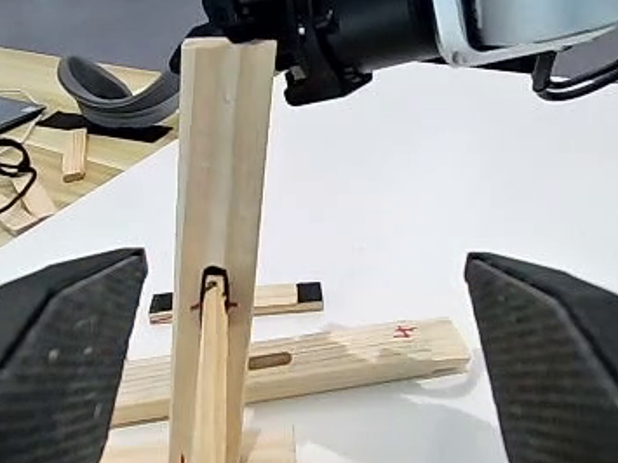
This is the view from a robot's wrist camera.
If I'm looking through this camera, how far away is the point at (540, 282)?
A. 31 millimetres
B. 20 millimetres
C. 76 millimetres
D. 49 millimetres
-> C
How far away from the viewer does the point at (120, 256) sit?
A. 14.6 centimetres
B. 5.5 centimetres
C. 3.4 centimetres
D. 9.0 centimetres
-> D
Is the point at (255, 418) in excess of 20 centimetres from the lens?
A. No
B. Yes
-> B
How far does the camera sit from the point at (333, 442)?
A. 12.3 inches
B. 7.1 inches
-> A
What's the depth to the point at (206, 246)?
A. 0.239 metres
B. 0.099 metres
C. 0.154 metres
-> C
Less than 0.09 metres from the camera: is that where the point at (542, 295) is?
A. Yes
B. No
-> A
